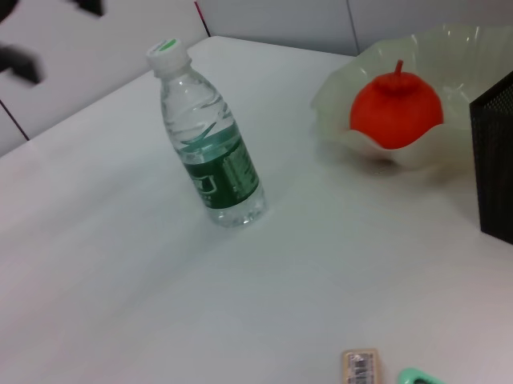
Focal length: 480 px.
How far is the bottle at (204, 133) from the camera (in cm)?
42.5
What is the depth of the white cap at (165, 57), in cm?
37.9
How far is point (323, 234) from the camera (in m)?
0.418
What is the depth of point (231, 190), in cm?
43.6
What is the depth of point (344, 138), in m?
0.429
